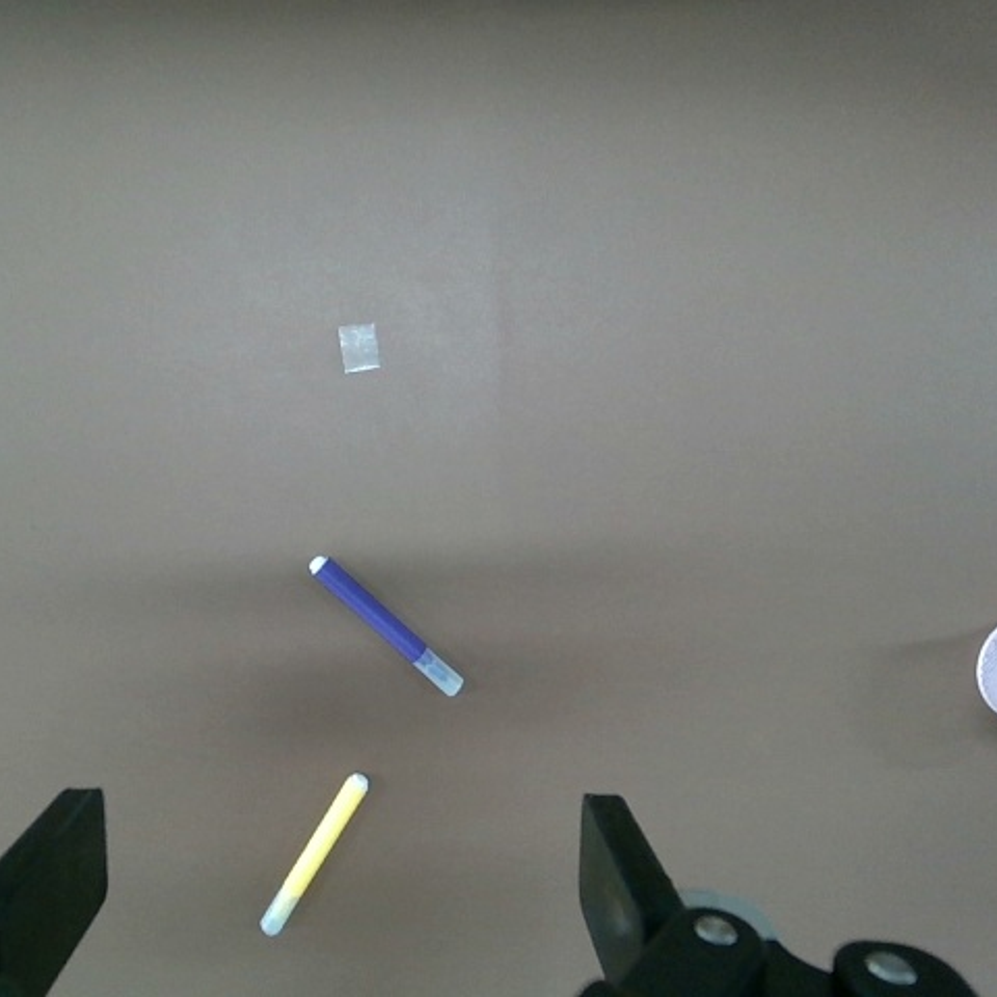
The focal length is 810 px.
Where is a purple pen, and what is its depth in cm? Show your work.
Location: (329, 572)
Edges: (314, 559), (457, 689)
Apparent span = √((457 − 314)² + (689 − 559)²) = 193 px
True span ≈ 13.3 cm
Distance = focal length × true span / apparent span = 810 × 13.3 / 193 = 55.8 cm
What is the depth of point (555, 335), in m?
0.529
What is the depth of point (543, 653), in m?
0.556
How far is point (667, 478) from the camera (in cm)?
54.1
